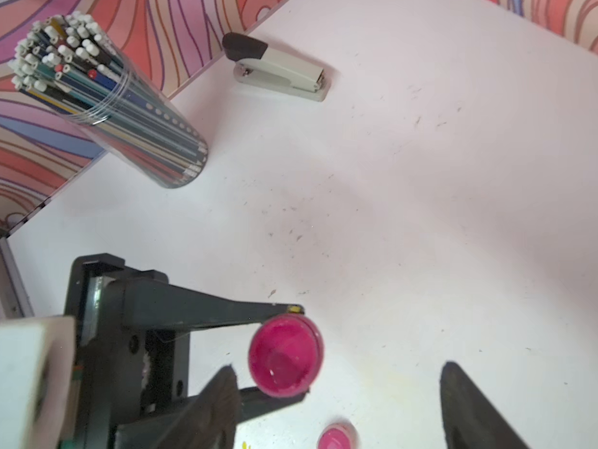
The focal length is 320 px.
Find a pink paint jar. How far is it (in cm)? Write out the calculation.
Position in the image: (285, 351)
Opposite edges: (248, 355), (322, 355)
Apparent size = 322 - 248 = 74 px
Real size ~ 3.1 cm
Depth = focal length * real size / apparent size = 320 * 3.1 / 74 = 13.4 cm
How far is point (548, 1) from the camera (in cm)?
42.3
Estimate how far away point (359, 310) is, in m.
0.334
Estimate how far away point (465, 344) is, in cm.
30.6
